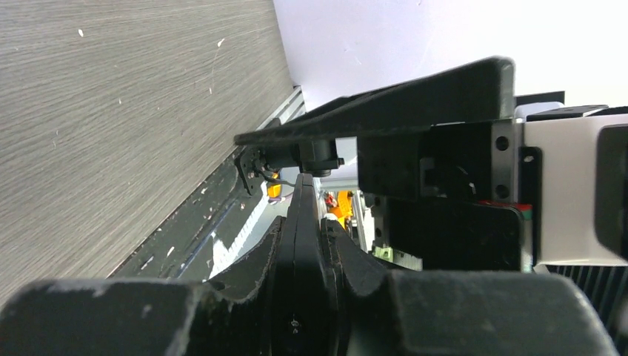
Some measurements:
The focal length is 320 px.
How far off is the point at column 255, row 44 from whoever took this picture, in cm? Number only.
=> 59.7
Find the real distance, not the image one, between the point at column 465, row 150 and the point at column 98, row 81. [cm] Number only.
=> 30.5
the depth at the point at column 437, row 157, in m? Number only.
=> 0.159
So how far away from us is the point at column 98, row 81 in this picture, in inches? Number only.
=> 11.1
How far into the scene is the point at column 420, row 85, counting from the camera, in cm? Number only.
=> 13.0
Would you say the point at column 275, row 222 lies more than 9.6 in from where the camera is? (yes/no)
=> No
